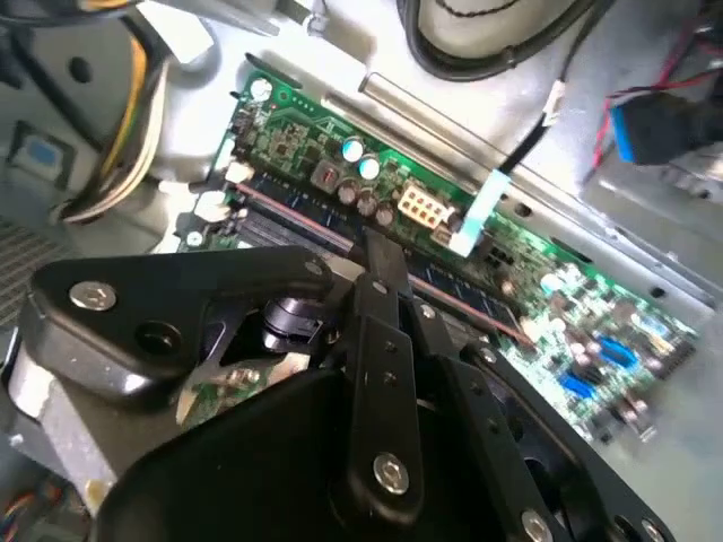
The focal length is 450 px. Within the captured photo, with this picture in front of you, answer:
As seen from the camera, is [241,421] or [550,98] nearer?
[241,421]

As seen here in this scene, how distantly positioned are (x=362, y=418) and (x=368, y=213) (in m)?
0.13

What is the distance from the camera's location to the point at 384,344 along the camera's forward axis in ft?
0.30

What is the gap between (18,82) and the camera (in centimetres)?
18.6

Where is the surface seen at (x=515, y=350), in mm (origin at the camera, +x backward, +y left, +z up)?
(-223, -78, -40)

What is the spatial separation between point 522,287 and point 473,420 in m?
0.14

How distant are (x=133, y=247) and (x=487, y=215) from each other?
0.15 m

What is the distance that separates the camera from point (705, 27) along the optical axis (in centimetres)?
15.4

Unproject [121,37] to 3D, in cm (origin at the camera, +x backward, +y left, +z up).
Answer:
(-17.8, 9.6, 9.4)

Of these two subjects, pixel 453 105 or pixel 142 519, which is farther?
pixel 453 105

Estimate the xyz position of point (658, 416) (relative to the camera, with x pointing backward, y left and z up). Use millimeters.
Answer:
(-222, -149, -73)

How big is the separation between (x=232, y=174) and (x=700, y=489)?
236mm

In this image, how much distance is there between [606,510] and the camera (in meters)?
0.08

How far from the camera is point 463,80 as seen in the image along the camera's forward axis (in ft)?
0.60

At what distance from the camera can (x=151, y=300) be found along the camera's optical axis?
0.245ft

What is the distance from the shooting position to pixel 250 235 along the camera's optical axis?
0.20m

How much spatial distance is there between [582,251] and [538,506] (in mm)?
172

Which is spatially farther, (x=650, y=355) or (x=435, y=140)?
(x=650, y=355)

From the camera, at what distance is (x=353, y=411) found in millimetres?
71

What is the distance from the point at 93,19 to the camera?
0.13 meters

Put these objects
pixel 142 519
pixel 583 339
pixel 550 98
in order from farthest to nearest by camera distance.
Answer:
pixel 583 339 → pixel 550 98 → pixel 142 519

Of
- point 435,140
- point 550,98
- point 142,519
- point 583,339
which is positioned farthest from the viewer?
point 583,339

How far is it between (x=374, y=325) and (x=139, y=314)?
47 millimetres
